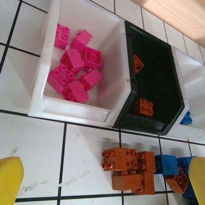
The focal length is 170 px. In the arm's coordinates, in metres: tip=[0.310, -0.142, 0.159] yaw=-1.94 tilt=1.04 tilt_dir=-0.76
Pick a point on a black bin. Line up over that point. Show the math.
Black bin: at (159, 64)
Going straight down, the gripper lands at: (38, 176)
Offset right in the image ~ 0.193 m
Offset up in the image ~ 0.218 m
Image right, in the arm's axes = (cos(yaw), sin(yaw)) = (cos(-1.94), sin(-1.94)) = (-0.361, -0.933)
Image up, in the arm's axes = (-sin(yaw), cos(yaw)) = (0.933, -0.361)
Move = offset right * image right + offset up * image up = 0.193 * (-0.361, -0.933) + 0.218 * (0.933, -0.361) = (0.134, -0.259) m
New position = tip + move = (0.310, -0.142) + (0.134, -0.259) = (0.444, -0.401) m
Length of the move = sqrt(0.134**2 + (-0.259)**2) = 0.292 m
Lined up already (within 0.02 m)? 0.292 >= 0.02, so no
